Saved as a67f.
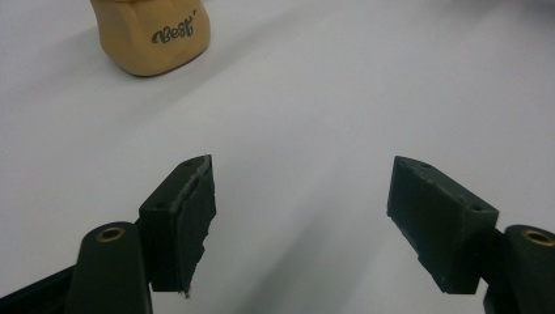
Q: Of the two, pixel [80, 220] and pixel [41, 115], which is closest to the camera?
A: Pixel [80, 220]
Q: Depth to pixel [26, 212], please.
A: Roughly 165 mm
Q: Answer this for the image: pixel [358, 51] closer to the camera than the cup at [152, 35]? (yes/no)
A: No
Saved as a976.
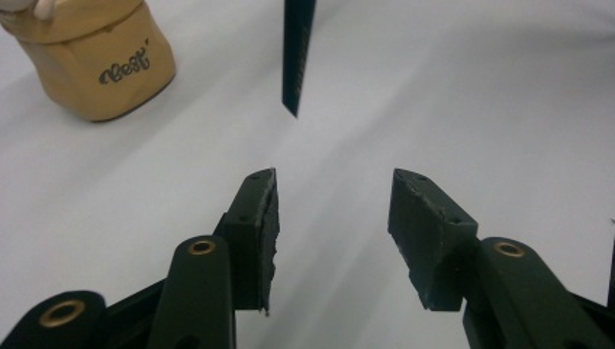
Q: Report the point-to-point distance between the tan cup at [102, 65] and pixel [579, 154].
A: Roughly 307 mm
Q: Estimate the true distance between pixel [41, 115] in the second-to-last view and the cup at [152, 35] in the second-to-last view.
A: Roughly 99 mm
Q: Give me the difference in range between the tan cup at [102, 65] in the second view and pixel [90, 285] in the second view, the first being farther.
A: Roughly 26 mm
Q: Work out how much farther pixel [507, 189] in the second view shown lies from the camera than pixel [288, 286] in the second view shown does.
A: Roughly 28 mm
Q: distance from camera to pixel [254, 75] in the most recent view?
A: Roughly 244 mm
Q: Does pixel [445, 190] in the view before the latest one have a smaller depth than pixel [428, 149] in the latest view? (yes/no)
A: Yes
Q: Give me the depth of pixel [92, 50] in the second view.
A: Roughly 181 mm
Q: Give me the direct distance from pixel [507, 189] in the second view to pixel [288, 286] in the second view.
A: Roughly 143 mm
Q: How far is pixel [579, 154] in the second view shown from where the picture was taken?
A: Roughly 204 mm
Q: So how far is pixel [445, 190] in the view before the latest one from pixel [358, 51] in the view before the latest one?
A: Roughly 215 mm
